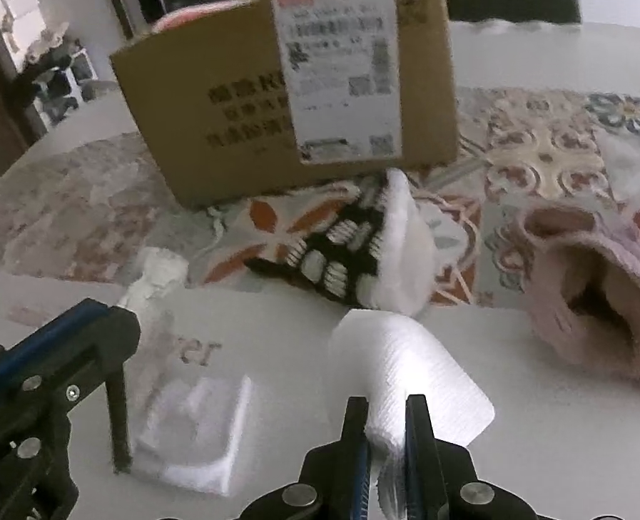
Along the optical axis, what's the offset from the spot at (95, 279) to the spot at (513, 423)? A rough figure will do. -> -18 centimetres
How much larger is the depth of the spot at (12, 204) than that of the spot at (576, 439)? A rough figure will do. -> 46 centimetres
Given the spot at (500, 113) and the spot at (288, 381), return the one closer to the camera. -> The spot at (288, 381)
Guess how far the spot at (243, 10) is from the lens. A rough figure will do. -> 25 centimetres
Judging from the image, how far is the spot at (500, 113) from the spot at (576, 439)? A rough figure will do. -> 30 centimetres
